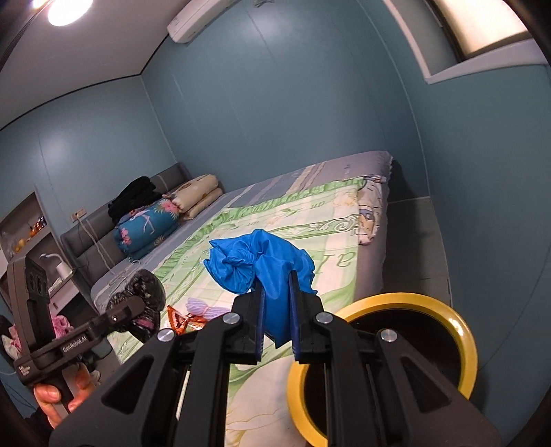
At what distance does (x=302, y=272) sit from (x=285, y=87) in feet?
5.884

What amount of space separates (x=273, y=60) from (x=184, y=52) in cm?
116.9

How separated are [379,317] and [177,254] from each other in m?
1.183

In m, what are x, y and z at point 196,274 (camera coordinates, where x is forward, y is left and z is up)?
(0.873, 0.354, -0.226)

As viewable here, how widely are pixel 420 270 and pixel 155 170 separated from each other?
2899mm

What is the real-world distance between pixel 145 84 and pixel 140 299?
10.932 feet

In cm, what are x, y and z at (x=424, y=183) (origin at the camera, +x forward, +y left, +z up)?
(137.5, -118.0, 31.9)

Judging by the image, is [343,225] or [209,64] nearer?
[343,225]

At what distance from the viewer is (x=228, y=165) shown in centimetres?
224.1

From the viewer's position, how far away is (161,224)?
167.5 cm

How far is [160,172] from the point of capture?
93.20 inches

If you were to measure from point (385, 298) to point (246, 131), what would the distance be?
6.416 ft

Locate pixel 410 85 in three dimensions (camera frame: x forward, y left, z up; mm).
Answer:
(841, -773, 793)

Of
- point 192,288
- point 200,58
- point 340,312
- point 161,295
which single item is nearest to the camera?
point 161,295

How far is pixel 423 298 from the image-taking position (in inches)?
10.41

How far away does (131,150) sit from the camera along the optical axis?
207.6 centimetres

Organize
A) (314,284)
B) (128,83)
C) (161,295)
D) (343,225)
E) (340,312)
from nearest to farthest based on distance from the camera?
1. (161,295)
2. (340,312)
3. (314,284)
4. (343,225)
5. (128,83)

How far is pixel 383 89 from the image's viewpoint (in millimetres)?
1156

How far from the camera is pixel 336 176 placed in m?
1.217

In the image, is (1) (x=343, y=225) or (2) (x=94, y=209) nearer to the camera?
(1) (x=343, y=225)

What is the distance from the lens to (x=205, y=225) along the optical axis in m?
1.460

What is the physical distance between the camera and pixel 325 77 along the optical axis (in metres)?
1.308
